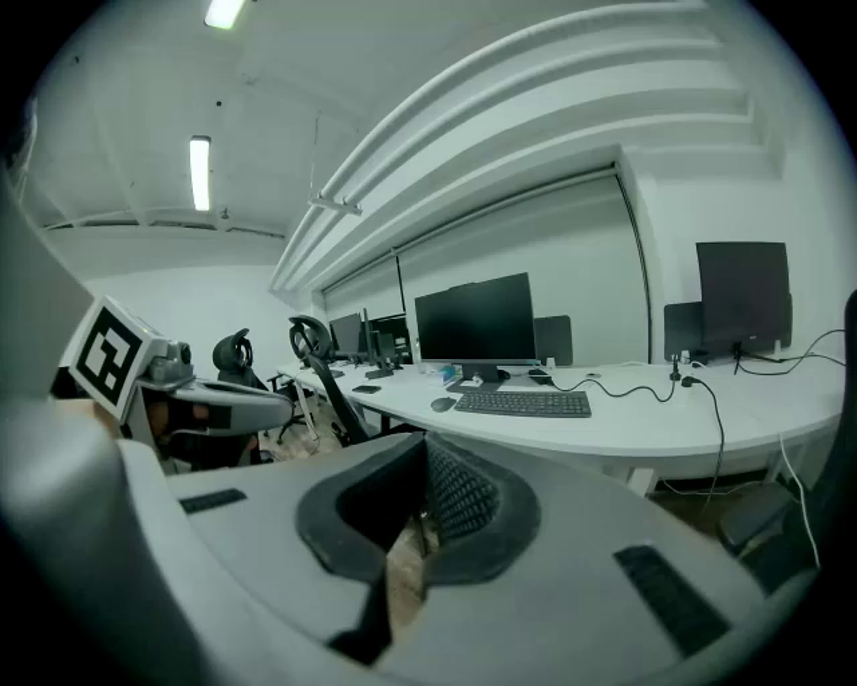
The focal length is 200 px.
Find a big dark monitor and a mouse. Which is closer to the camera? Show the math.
Big dark monitor: pixel (472, 322), depth ≈ 80.1 cm
Mouse: pixel (442, 403), depth ≈ 69.8 cm
Depths: 69.8 < 80.1
Answer: mouse
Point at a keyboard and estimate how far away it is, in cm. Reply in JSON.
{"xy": [572, 403], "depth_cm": 50.4}
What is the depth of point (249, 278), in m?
2.738
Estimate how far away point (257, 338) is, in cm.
280.7
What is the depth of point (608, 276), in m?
0.837
